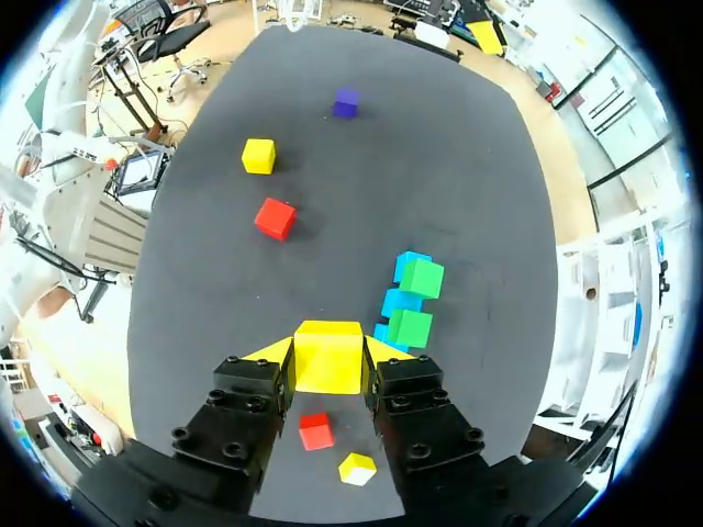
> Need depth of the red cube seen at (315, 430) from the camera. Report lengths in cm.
17.8 cm
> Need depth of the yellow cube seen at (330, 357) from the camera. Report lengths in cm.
9.7 cm
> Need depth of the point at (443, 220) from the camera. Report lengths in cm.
26.5 cm
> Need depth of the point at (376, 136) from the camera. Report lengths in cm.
27.8 cm
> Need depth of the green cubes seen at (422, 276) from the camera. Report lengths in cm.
19.0 cm
